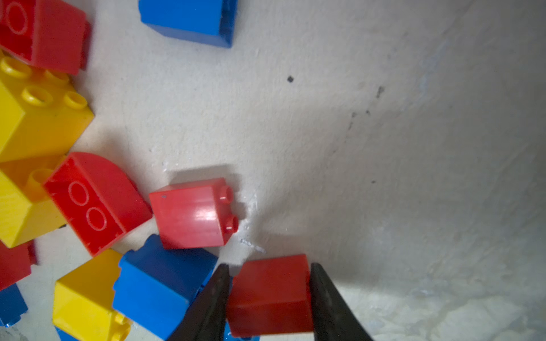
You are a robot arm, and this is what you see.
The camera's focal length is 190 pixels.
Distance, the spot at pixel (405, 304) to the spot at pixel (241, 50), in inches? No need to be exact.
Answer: Roughly 6 inches.
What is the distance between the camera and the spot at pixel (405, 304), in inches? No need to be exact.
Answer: Depth: 4 inches.
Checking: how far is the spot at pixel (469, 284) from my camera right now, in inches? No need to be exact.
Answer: Depth: 4 inches.
